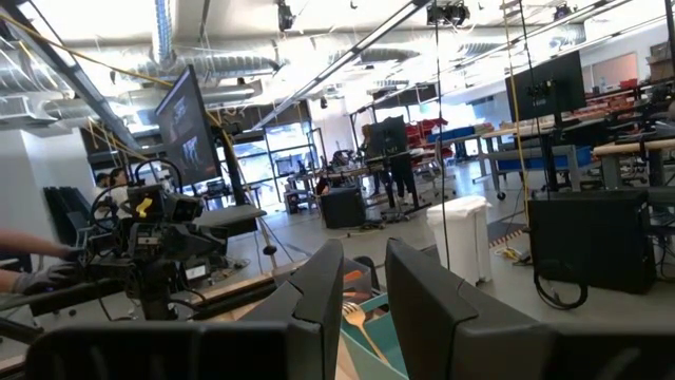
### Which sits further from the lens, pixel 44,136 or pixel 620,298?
pixel 44,136

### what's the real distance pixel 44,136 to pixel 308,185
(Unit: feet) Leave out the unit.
12.8

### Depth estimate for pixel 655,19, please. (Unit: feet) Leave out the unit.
15.7

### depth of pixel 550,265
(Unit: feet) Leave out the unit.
7.1

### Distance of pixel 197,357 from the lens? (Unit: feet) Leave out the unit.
0.1

